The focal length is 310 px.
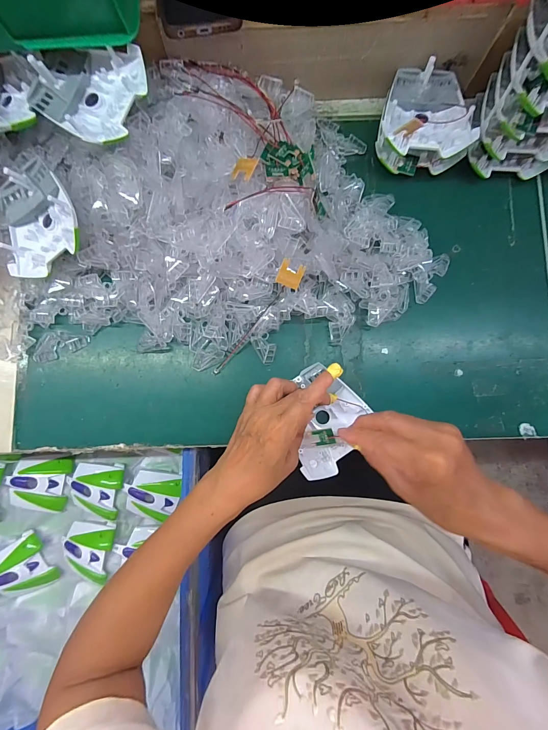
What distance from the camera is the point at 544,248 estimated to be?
14.83 inches

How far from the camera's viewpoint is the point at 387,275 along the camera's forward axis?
34.8cm

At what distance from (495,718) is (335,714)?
9.6 cm

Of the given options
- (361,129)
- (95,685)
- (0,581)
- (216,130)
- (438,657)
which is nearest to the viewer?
(438,657)

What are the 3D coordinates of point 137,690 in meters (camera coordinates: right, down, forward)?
(-0.126, 0.300, 0.283)

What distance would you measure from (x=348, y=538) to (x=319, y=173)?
1.455 feet

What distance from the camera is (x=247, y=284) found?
1.109ft

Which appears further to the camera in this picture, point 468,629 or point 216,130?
point 216,130

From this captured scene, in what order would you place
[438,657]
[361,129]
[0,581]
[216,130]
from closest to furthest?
[438,657] → [216,130] → [361,129] → [0,581]

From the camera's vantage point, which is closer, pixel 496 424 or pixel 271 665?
pixel 271 665

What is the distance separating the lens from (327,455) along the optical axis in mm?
339

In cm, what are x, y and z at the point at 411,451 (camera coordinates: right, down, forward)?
(10.3, 6.5, 23.1)

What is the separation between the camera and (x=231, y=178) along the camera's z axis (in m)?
0.321

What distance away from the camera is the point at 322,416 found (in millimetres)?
353

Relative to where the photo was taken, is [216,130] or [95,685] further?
[216,130]

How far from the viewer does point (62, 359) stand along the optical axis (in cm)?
36.6

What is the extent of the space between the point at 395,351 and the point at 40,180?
0.436 meters

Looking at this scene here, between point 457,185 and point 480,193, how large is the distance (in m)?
0.031

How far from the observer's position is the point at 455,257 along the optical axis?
1.218 ft

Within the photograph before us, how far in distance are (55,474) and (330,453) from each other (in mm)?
484

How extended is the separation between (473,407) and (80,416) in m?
0.461

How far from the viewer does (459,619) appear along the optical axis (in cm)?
25.2

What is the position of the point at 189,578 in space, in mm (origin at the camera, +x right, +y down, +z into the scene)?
(-110, 279, 400)
